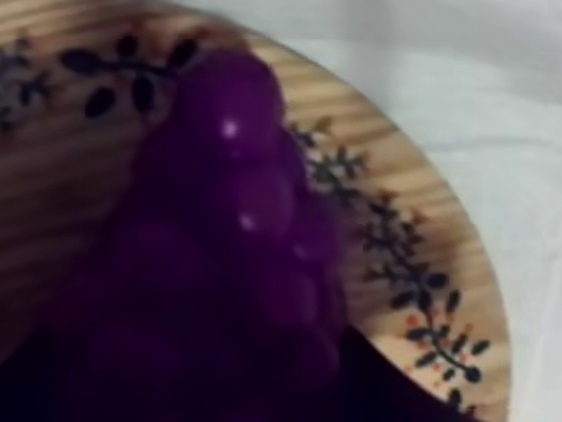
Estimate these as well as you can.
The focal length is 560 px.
The camera depth at pixel [356, 283] is 144mm.
Pixel [502, 15] has a depth from the camera of 142mm.
For pixel [387, 125] versus pixel [463, 362], the deeper object is pixel [463, 362].
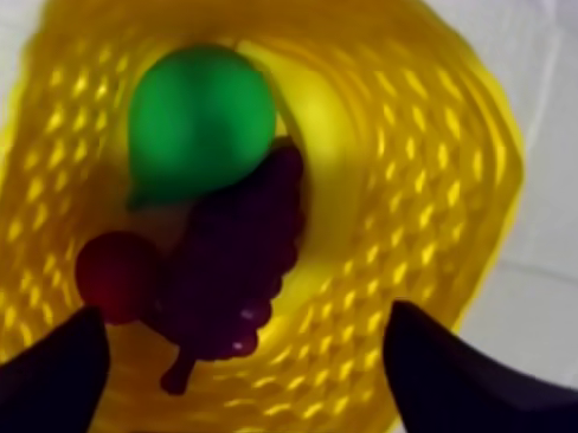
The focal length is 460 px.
The camera depth at pixel [474, 165] is 183mm.
Pixel [309, 193] has a depth from the camera of 226mm.
For pixel [19, 124] versus pixel [473, 323], the deeper object is pixel [473, 323].
